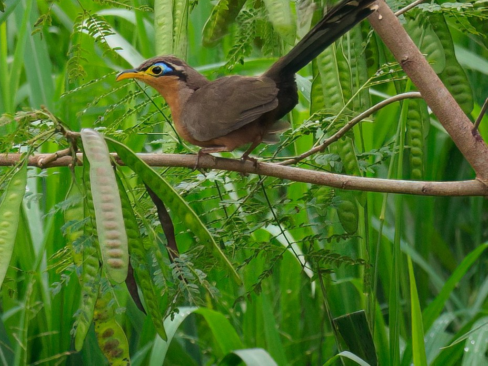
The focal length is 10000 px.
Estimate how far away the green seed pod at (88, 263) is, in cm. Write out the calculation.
Endpoints: (90, 196), (79, 351)
Real size ≈ 12.0 cm
Size in the image = √((90 − 79)² + (351 − 196)²) = 155 px
Depth = focal length × real size / size in the image = 10000 × 12.0 / 155 = 774.2 cm
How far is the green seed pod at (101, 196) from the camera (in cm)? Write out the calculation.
Endpoints: (93, 129), (120, 283)
Real size ≈ 11.9 cm
Size in the image = √((120 − 93)² + (283 − 129)²) = 156 px
Depth = focal length × real size / size in the image = 10000 × 11.9 / 156 = 762.8 cm
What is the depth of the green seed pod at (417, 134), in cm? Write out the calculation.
Endpoints: (415, 99), (417, 179)
Real size ≈ 6.4 cm
Size in the image = √((417 − 415)² + (179 − 99)²) = 80 px
Depth = focal length × real size / size in the image = 10000 × 6.4 / 80 = 800.0 cm
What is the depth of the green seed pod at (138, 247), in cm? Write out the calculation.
Endpoints: (119, 178), (157, 333)
Real size ≈ 12.4 cm
Size in the image = √((157 − 119)² + (333 − 178)²) = 160 px
Depth = focal length × real size / size in the image = 10000 × 12.4 / 160 = 775.0 cm
